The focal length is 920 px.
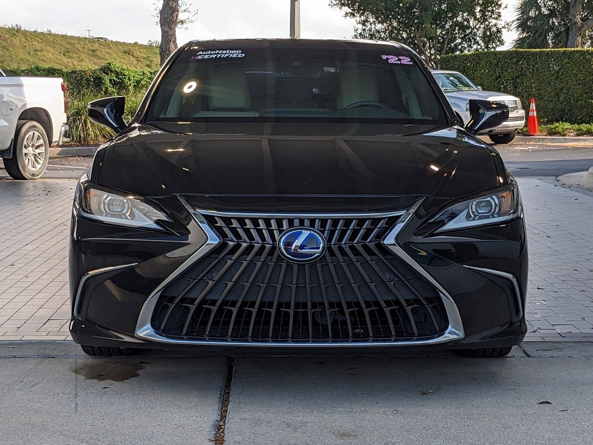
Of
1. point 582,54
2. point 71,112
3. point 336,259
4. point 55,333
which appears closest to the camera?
point 336,259

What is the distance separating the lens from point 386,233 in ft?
12.0

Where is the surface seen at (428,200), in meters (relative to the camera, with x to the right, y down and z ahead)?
(0.54, -0.09, 3.76)

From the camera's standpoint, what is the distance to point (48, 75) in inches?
952

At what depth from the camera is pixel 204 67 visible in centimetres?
547

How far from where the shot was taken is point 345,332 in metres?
3.70

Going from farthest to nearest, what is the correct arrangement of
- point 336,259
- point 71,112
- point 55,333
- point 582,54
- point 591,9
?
point 591,9 → point 582,54 → point 71,112 → point 55,333 → point 336,259

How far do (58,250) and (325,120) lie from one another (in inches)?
133

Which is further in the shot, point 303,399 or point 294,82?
point 294,82

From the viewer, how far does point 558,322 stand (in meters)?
5.20

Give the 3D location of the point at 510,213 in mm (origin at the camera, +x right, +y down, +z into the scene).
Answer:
(918, -37, 3933)

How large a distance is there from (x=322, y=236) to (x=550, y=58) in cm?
2333

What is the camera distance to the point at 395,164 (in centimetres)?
400

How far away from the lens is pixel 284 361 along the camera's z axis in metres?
4.50

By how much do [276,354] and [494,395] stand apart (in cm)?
100

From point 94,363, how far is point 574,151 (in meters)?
15.9

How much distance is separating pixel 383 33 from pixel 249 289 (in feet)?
136

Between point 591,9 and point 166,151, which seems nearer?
point 166,151

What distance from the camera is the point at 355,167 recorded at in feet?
13.0

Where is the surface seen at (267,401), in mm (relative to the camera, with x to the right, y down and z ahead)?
(-122, 760, 3923)

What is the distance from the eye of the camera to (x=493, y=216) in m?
3.88

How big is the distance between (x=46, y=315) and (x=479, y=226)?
2.79 meters

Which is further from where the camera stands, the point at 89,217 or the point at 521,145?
the point at 521,145
